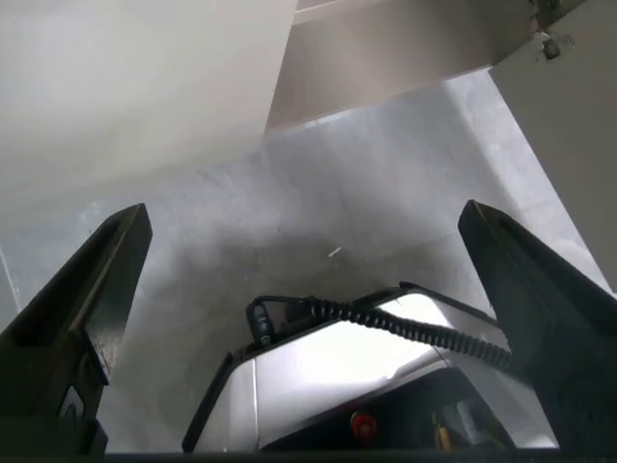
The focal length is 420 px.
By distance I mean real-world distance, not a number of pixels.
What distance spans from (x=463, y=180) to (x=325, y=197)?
0.247 metres

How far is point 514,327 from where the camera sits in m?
0.100

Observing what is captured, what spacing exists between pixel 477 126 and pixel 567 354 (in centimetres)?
75.6

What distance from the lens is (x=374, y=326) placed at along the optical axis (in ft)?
1.532

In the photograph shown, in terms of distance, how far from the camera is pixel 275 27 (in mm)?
259

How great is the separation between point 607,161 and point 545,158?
0.307ft

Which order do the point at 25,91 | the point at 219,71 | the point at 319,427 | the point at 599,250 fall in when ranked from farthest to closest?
the point at 599,250 > the point at 319,427 > the point at 219,71 > the point at 25,91

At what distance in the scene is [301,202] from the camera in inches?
27.74

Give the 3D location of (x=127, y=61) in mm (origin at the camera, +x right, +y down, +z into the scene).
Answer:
(-100, -94, 226)

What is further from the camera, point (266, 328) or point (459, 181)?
point (459, 181)

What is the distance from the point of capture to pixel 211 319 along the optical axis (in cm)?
67.2

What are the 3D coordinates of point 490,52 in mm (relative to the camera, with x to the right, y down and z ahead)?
(262, -260, 633)

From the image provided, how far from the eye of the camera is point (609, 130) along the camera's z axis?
0.535 meters

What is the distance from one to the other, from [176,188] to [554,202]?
66.2cm

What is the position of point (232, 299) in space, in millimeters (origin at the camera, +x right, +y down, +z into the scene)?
(-126, 110, 679)

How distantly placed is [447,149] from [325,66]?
11.29 inches

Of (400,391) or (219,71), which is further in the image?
(400,391)

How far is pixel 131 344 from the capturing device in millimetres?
645

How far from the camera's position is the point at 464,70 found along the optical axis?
0.631m

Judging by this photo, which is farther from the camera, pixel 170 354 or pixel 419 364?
pixel 170 354

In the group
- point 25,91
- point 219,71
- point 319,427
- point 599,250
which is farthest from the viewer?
point 599,250

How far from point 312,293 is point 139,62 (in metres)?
0.522

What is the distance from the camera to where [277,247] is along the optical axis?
0.695 meters
